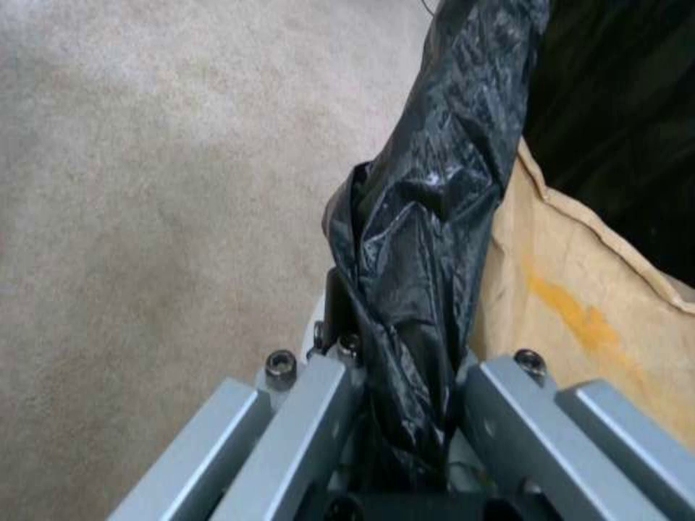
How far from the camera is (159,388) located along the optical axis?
1.449ft

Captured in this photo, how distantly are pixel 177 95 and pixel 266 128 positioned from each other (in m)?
0.179

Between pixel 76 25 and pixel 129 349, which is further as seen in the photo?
pixel 76 25

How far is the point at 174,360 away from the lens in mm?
465

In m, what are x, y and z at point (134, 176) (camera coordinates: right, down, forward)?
(-0.345, -0.099, 0.567)

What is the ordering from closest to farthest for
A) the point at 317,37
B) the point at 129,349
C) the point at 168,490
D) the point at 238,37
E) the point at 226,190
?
the point at 168,490
the point at 129,349
the point at 226,190
the point at 238,37
the point at 317,37

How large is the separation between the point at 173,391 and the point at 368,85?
2.749 feet

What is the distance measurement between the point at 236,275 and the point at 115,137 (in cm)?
27.3

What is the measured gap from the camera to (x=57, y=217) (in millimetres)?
484

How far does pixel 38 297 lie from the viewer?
430 mm

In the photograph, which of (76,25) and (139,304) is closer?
(139,304)

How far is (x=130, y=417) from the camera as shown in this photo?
1.357 feet

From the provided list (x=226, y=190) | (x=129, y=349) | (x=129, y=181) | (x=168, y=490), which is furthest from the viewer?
(x=226, y=190)

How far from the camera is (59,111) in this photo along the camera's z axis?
22.12 inches

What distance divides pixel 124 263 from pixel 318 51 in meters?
0.731

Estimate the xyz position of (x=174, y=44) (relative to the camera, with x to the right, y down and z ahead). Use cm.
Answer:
(-37.4, -34.7, 75.9)

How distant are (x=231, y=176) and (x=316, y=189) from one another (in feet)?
0.561

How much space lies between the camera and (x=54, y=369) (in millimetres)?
403

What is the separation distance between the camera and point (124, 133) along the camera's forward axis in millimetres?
597

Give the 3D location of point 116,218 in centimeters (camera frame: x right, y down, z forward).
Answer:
(-34.4, -4.5, 52.1)

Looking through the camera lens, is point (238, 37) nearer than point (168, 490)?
No

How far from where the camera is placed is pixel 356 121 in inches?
36.39

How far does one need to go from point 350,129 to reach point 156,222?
506 mm
